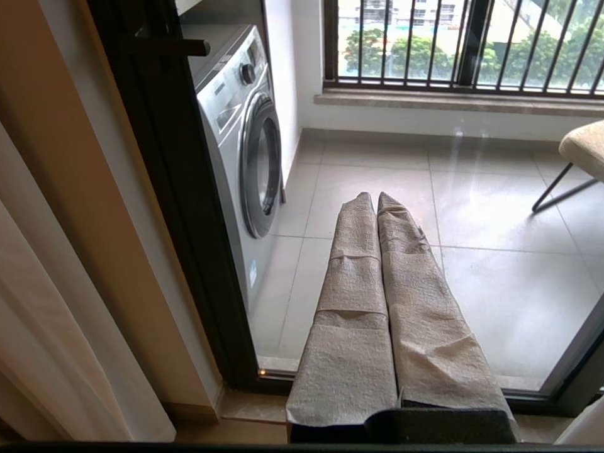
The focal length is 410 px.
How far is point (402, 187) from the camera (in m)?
1.939
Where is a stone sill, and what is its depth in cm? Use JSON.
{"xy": [337, 96], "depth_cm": 209.1}
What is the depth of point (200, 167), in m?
0.706
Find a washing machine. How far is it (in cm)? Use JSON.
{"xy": [228, 73], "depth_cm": 104.8}
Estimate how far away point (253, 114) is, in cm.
115.9
